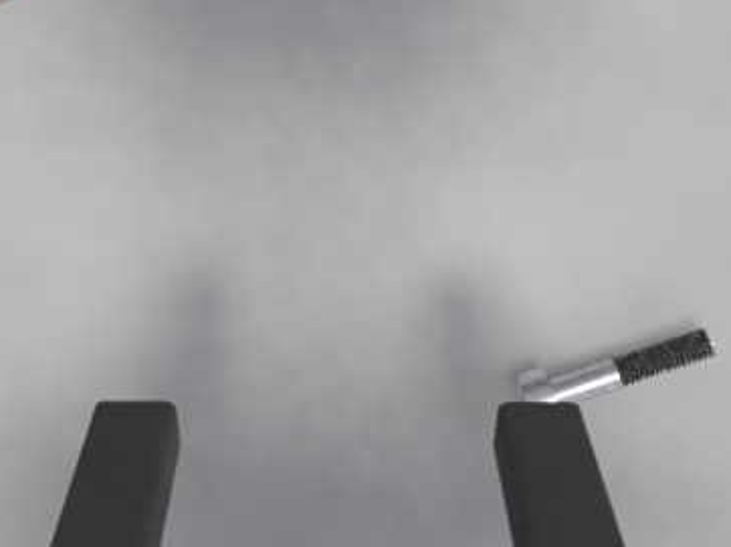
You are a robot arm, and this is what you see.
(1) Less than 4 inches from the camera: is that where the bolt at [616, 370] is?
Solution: No.
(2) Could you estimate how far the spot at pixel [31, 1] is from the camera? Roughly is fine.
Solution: About 6 inches.
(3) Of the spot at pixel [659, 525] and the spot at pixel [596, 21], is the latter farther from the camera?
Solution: No.
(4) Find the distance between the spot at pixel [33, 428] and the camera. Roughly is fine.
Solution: About 7 inches.
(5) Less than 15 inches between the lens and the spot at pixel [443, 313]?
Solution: Yes.
